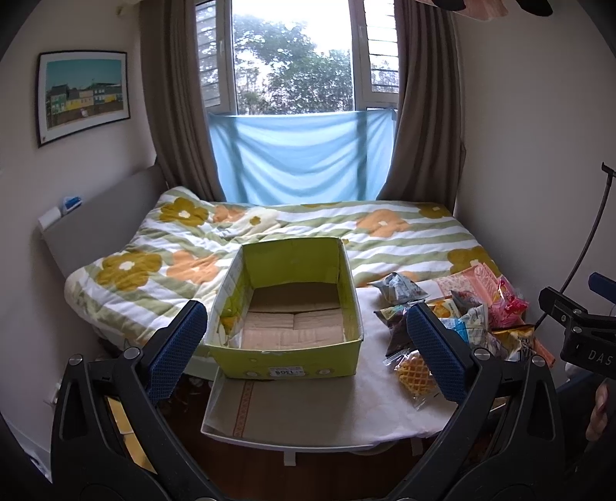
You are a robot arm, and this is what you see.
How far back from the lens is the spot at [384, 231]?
1.17m
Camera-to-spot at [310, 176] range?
1.68m
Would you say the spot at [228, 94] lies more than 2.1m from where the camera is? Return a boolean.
false
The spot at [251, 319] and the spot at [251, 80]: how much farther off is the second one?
0.86m
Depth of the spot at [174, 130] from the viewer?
1.31m
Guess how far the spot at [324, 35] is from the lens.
1.20m
